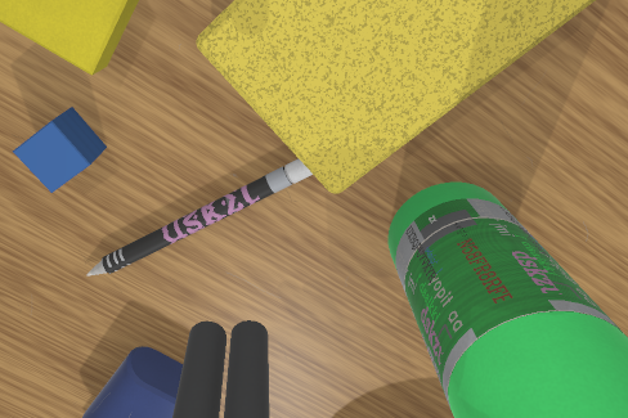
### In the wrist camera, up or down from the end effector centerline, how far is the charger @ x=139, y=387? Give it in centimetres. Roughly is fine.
8 centimeters down

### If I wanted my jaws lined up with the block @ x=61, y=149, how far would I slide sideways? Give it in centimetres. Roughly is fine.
6 centimeters left

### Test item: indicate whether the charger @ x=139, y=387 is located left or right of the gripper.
left

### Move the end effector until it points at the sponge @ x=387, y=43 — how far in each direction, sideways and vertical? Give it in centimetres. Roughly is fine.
4 centimeters right / 6 centimeters up

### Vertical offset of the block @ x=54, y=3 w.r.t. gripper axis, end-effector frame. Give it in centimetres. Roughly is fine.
7 centimeters up

